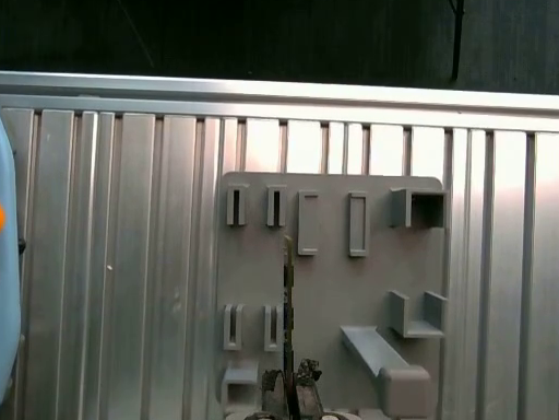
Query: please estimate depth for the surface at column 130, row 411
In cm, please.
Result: 40.2cm
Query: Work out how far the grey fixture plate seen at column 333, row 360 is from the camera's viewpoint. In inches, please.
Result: 16.0in
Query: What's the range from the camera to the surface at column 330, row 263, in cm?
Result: 40.5cm
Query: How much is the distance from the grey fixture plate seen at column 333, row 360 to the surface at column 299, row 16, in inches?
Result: 42.4in
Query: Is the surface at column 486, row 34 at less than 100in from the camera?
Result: Yes
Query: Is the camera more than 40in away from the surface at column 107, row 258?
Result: No
